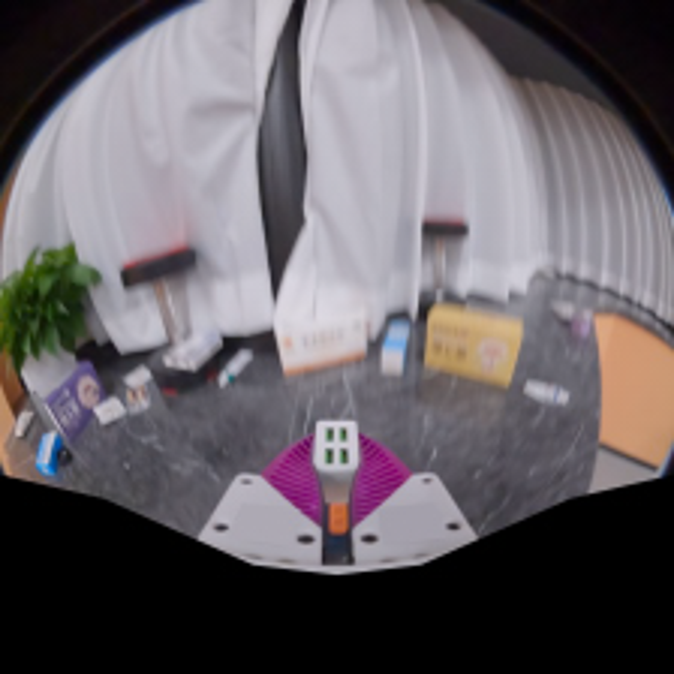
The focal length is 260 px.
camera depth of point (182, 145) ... 30 cm.
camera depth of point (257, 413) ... 40 cm.
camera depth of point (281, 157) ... 41 cm.
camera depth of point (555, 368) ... 41 cm.
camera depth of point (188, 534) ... 19 cm.
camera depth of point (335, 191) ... 44 cm.
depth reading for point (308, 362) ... 50 cm.
